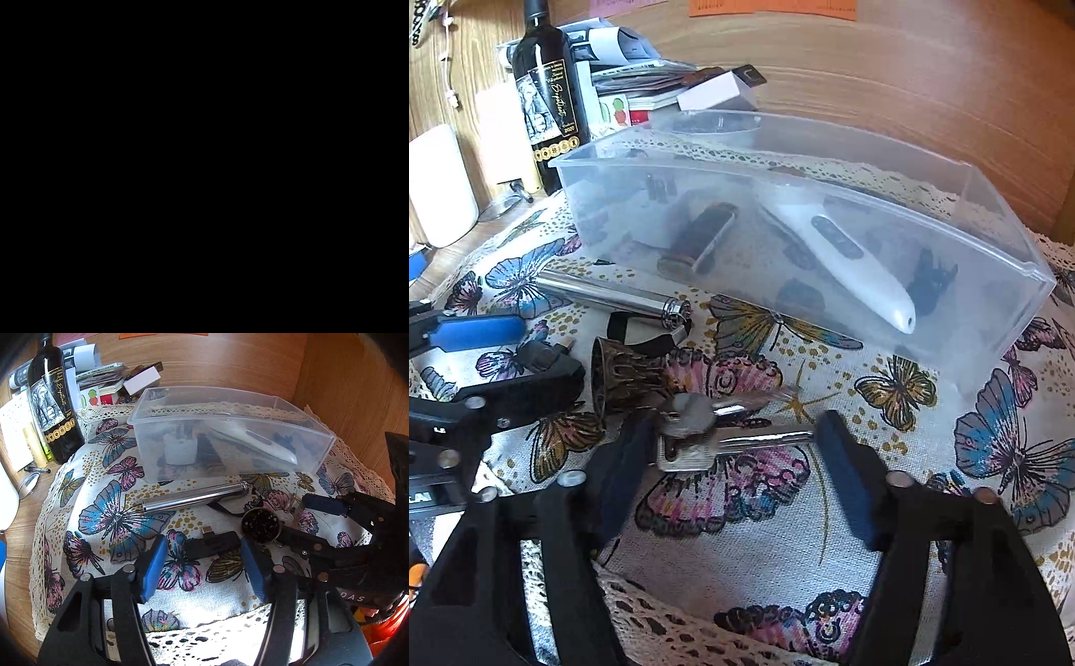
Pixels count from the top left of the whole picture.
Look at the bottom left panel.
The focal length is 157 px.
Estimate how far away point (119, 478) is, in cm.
16.0
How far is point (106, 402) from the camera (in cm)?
20.7
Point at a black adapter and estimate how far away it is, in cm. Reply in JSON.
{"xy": [214, 544], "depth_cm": 12.0}
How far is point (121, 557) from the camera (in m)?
0.11
